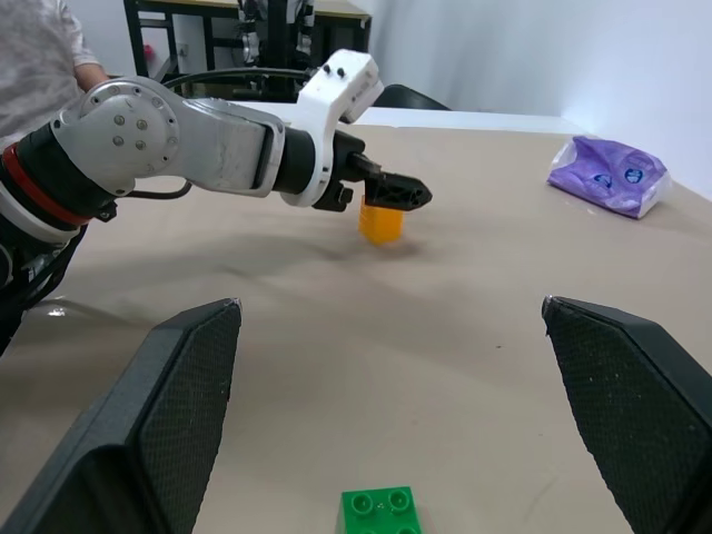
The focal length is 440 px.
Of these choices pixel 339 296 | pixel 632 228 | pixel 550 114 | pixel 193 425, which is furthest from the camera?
pixel 550 114

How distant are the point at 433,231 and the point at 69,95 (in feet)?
3.399

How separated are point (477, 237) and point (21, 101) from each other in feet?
3.514

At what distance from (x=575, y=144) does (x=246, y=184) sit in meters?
0.489

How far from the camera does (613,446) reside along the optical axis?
77 mm

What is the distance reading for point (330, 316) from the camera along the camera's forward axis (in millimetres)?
336

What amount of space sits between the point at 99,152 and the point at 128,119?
1.02 inches

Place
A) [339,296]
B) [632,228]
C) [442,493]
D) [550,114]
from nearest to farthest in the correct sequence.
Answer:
[442,493] → [339,296] → [632,228] → [550,114]

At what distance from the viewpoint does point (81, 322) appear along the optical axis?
30.3cm

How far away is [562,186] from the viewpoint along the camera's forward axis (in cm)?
59.2

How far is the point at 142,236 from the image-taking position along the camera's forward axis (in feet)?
1.300

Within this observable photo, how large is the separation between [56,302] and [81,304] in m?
0.018

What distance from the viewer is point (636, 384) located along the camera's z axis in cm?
7.1

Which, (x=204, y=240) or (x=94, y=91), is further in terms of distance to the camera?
(x=204, y=240)

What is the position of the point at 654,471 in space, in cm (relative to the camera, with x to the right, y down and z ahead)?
(4.6, 3.1, 6.7)

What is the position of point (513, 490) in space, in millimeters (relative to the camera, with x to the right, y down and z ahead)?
(86, 120, 235)

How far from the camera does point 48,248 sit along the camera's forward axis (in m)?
0.279

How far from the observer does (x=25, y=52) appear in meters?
0.967

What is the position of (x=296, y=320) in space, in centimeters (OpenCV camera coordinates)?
(-4.1, 4.1, 32.8)

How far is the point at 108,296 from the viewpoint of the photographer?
328 millimetres

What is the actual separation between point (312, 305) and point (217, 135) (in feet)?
0.464

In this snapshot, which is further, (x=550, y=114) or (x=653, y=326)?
(x=550, y=114)
